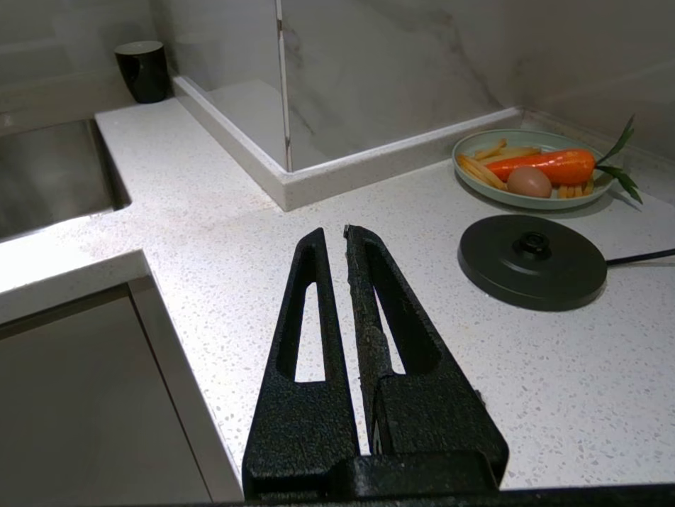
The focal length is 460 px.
### What is the distance between the camera and pixel (232, 448)?
(1) 15.2 centimeters
(2) 31.6 centimeters
2

### How far into the scene is pixel (489, 66), counting from the camera?
(1) 184.2 centimeters
(2) 62.7 centimeters
(3) 107.5 centimeters
2

### Which of pixel (577, 421) and pixel (308, 164) is at the greater distance from the camera?
(1) pixel (308, 164)
(2) pixel (577, 421)
1

### Looking at this photo, what's the depth of pixel (653, 140)?
(1) 59.3 centimeters
(2) 34.9 centimeters
1

### Quick sanity check: pixel (289, 206) more than 30 centimeters out from the camera?
(1) No
(2) Yes
2

### Pixel (528, 454): more than 70 centimeters from the lens or not?
(1) Yes
(2) No
2

